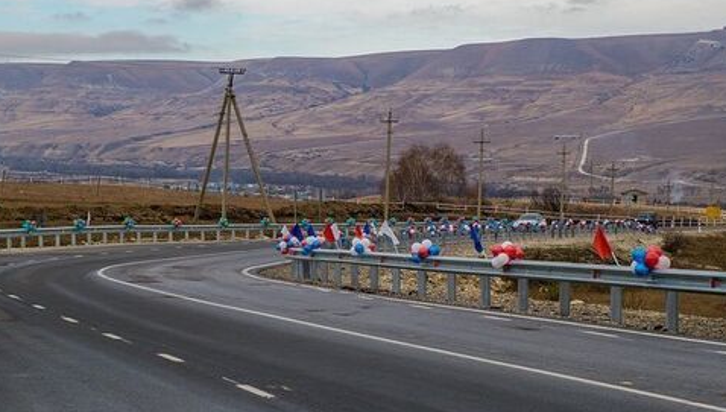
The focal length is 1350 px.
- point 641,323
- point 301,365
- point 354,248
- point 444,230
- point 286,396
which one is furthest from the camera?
point 444,230

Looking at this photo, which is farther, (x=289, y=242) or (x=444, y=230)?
(x=444, y=230)

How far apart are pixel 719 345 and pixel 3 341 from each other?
9.28m

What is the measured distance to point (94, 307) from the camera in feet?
79.1

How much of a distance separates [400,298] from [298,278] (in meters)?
8.21

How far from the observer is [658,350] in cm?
1684

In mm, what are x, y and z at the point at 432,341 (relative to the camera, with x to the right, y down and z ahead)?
(912, 1786, 17870)

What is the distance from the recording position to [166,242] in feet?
230

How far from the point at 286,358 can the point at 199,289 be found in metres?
15.0

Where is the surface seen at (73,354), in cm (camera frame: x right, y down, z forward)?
(-342, 176, 1587)

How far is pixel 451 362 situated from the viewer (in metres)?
15.2

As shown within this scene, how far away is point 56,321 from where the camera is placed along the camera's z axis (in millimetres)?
20832

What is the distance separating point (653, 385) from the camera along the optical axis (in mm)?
13247

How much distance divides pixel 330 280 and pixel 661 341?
64.3 ft

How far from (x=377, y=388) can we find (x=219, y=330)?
6.79m

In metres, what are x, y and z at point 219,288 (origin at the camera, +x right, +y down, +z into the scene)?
(-3.31, 1.89, 31.08)

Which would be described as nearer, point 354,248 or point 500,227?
point 354,248

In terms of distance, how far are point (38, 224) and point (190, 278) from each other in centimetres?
3696

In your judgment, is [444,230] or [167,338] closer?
[167,338]

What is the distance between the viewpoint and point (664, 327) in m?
20.5

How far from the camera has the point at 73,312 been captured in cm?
2280

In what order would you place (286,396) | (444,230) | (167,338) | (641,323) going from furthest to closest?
1. (444,230)
2. (641,323)
3. (167,338)
4. (286,396)

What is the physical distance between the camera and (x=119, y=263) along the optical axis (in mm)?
44809
